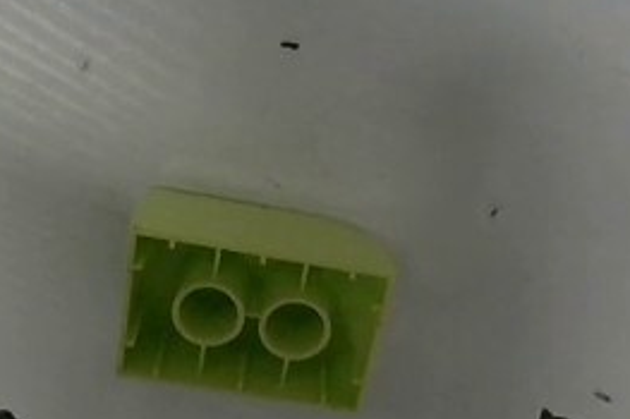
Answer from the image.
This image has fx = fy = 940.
width across the lime green lego = 4.6 cm
estimated depth of the lime green lego = 17.1 cm
